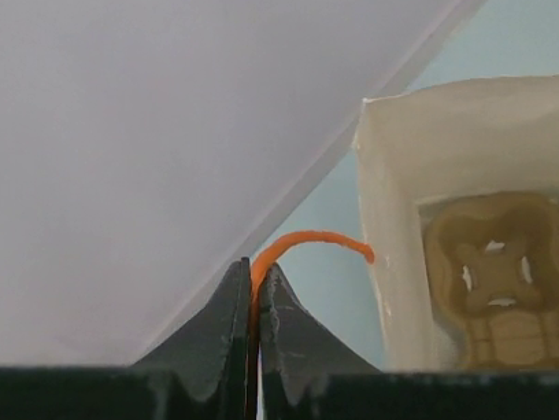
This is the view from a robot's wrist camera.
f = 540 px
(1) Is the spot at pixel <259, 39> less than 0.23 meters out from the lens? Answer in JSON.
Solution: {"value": false}
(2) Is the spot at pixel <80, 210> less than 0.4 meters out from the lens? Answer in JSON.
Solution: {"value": false}
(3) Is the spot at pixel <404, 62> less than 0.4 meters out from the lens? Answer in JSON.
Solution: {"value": false}
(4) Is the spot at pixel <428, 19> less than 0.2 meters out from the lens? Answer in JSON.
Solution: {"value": false}
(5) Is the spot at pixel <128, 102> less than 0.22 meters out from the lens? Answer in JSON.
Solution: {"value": false}
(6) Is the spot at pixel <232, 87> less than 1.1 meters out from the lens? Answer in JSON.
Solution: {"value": true}
